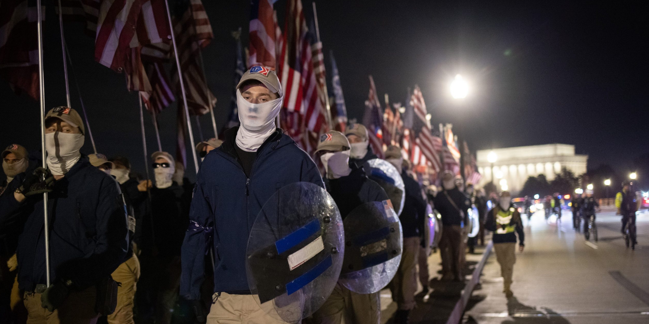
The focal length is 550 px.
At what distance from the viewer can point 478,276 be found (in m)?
12.1

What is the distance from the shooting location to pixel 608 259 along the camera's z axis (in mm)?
13426

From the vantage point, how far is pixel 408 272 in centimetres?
696

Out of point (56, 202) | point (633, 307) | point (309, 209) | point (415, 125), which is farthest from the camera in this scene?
point (415, 125)

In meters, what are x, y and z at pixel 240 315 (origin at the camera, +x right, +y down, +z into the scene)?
(-0.45, 0.82, 2.95)

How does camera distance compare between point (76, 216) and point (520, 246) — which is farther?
point (520, 246)

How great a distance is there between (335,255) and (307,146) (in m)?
8.37

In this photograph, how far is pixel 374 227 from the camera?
14.7 feet

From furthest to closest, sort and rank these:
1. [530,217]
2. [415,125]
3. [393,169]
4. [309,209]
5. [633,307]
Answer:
[530,217]
[415,125]
[633,307]
[393,169]
[309,209]

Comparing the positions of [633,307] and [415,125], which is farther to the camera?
[415,125]

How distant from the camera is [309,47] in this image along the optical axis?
11193 millimetres

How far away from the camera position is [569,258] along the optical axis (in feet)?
47.7

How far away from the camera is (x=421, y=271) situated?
9.73 meters

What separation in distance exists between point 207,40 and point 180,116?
6.38 feet

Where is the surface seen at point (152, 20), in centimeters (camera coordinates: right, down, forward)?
(-196, -162, 634)

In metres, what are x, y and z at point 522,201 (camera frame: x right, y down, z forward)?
(20.22, 4.06, 56.60)

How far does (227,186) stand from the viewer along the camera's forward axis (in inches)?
119

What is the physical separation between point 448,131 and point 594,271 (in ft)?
76.5

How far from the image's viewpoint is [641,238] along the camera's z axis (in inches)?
719

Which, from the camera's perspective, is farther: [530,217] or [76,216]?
[530,217]

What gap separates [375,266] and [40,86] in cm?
277

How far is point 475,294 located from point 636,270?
3746 millimetres

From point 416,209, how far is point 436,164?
12262 millimetres
